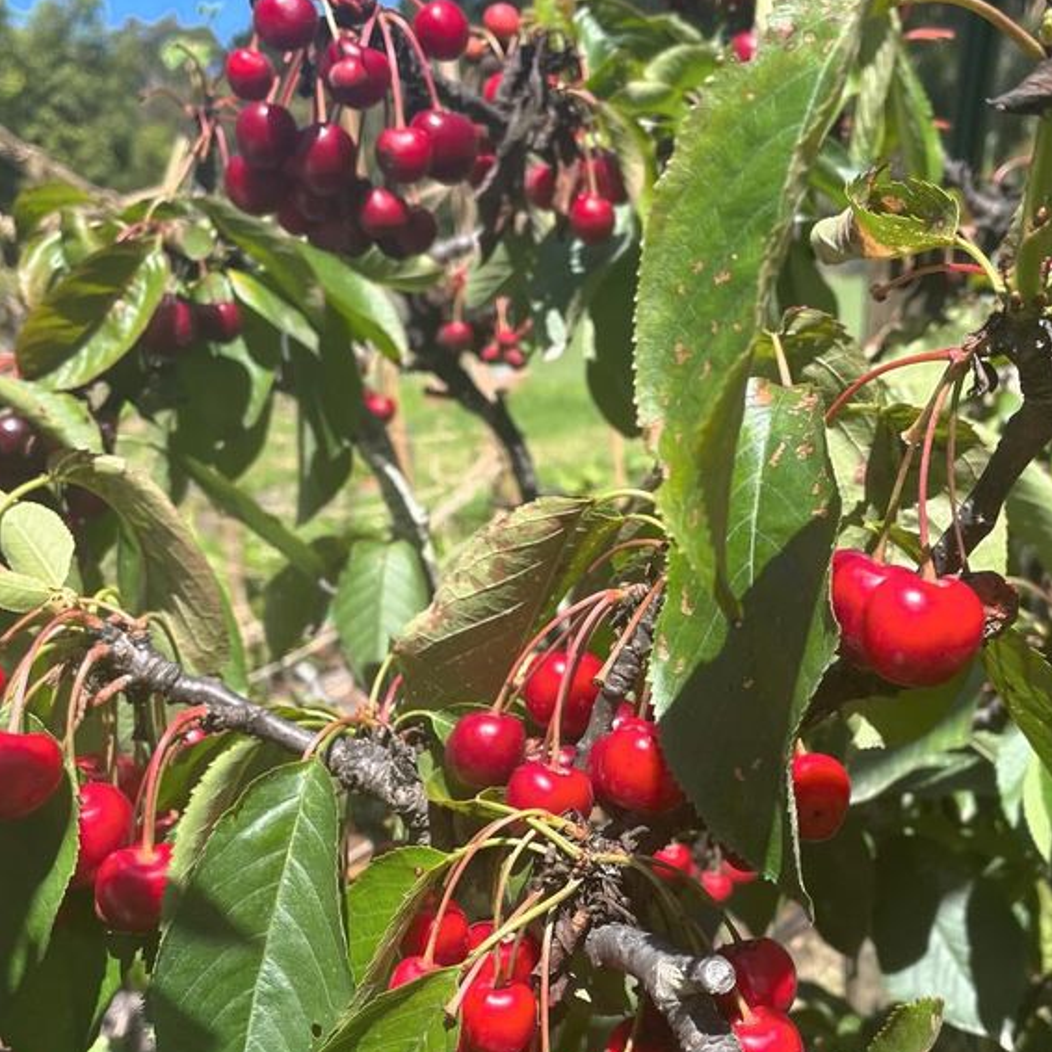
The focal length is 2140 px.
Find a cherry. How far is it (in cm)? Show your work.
Pixel: (922, 629)
Endpoints: (865, 649), (982, 608)
Span in the image = √((982 - 865)² + (649 - 608)²) = 124 px
True span ≈ 2.2 cm
Depth = focal length · true span / span in the image = 2140 · 2.2 / 124 = 38.0 cm
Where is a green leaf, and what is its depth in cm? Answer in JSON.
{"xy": [736, 240], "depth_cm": 33.0}
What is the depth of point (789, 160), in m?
0.33
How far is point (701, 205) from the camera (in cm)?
33.7
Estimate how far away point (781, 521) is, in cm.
39.3
